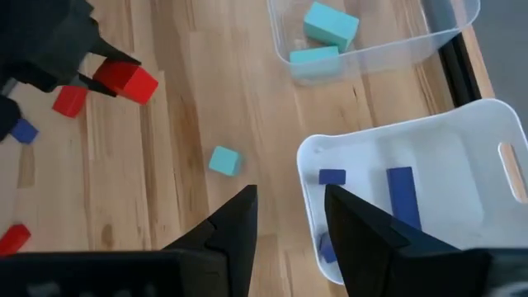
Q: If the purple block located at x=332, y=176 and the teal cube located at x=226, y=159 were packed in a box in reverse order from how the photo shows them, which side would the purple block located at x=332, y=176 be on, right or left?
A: left
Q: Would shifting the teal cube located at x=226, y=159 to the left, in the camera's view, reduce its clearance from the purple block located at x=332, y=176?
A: no
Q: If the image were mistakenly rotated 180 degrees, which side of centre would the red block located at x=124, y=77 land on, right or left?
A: right
